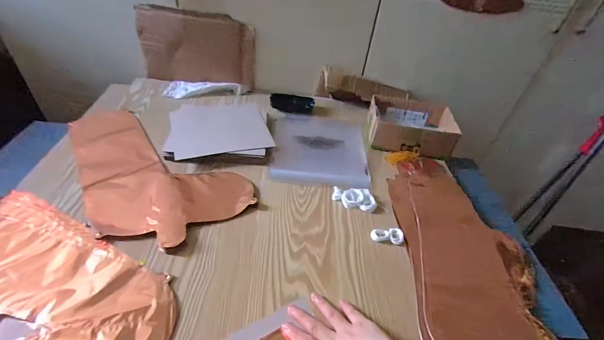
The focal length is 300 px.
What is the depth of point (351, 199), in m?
0.542
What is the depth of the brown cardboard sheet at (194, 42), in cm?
76.2
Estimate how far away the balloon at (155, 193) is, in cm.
57.3
